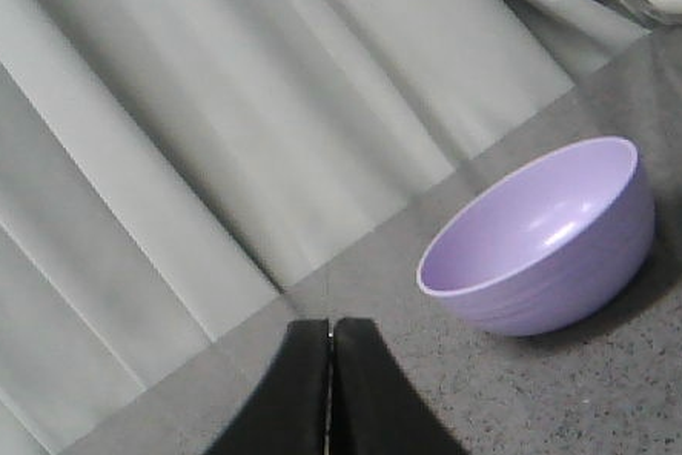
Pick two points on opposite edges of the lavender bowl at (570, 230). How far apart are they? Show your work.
True span ≈ 11.3 cm
Opposite edges: (447, 308), (647, 183)
Span in pixels = √((647 - 447)² + (308 - 183)²) = 236 px
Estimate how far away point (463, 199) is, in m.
0.682
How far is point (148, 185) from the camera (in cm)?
78.2
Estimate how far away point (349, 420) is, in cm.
8.7
